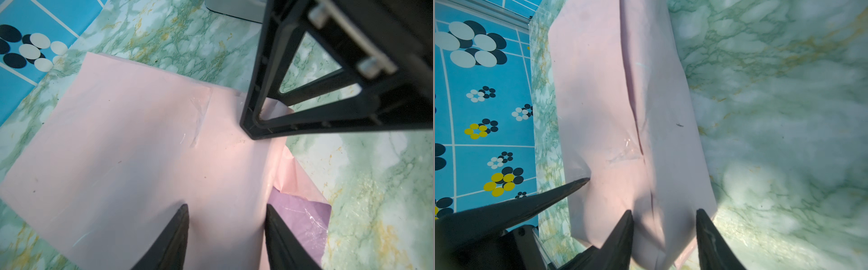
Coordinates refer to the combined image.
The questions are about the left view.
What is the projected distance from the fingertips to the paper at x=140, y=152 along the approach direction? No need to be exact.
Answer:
3 cm
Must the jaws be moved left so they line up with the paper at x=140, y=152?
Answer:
yep
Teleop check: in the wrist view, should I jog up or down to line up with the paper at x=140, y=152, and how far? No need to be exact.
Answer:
up 2 cm
